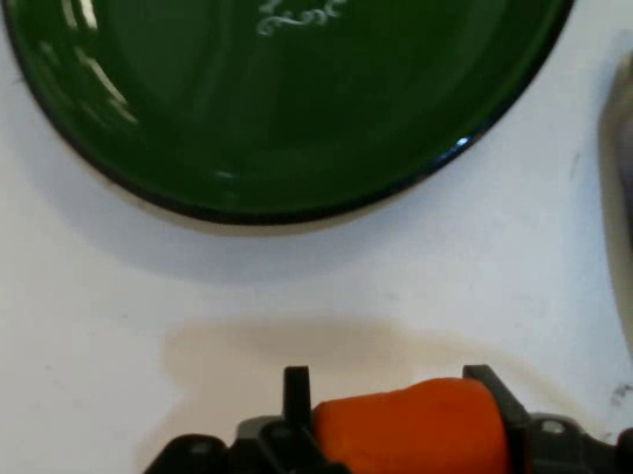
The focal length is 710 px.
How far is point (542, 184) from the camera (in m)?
0.270
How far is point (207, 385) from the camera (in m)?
0.289
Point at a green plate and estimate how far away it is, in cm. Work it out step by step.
Position in the image: (256, 111)
Edge pixels: (45, 111), (503, 111)
Apparent size = 503 - 45 = 458 px
Real size ~ 17.0 cm
Distance from the camera = focal length * real size / apparent size = 710 * 17.0 / 458 = 26.4 cm
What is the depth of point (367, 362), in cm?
27.8
